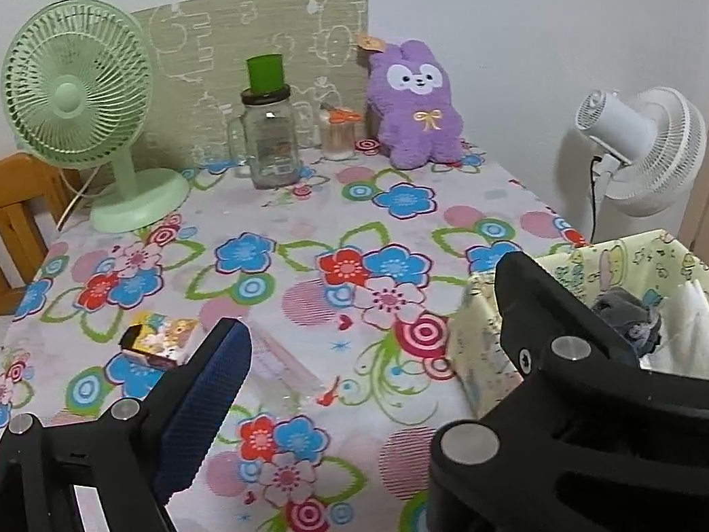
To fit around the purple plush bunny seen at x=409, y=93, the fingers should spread 118 mm.
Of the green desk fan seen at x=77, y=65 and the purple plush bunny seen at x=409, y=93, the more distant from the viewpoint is the purple plush bunny.
